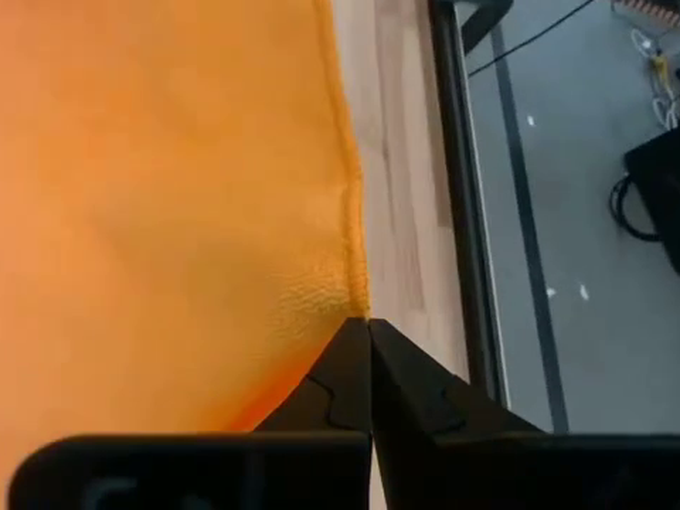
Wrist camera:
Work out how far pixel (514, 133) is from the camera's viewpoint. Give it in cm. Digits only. 179.5
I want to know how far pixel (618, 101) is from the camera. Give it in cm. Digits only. 216.2
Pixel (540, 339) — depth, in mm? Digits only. 1546
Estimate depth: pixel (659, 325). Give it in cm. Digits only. 182.4
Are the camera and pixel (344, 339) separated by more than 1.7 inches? Yes
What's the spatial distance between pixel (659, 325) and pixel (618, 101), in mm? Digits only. 1051
